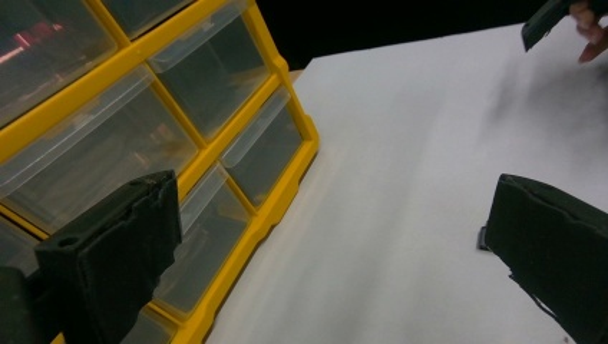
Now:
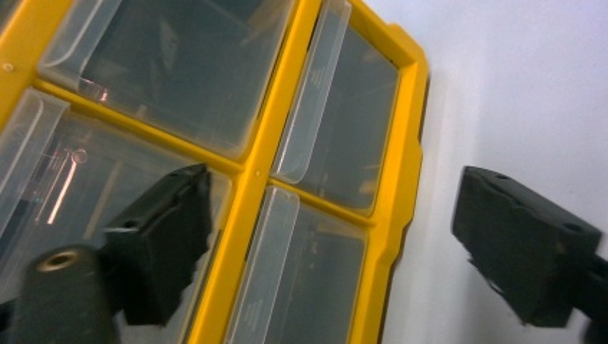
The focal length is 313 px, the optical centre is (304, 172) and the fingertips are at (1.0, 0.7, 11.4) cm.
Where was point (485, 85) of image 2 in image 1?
[340, 166]
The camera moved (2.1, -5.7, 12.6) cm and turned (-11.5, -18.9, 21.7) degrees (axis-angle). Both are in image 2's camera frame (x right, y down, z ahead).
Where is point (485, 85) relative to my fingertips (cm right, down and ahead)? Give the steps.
Match in image 1: (340, 166)
Lens distortion: small
With the camera's turn undone = (340, 166) rotated by (11.5, 18.9, -21.7) degrees = (435, 63)
Parallax in x = 435 - 485 = -50 px
Pixels from centre = 435 - 304 = 131 px
Depth = (focal length · move right - pixels from centre · move ahead) / parallax = (313 · 2.1 - 131 · 12.6) / (-50) = (657.3 - 1650.6) / (-50) = -993.3 / (-50) = 19.9 cm
Right of the camera ≈ 11.7 cm
Down from the camera ≈ -5.6 cm
From the fingertips = (right, down, depth) - fingertips = (11.7, -5.6, 19.9) - (1.0, 0.7, 11.4) = (10.7, -6.3, 8.5) cm
If I closed now, would that point be between the fingertips? no
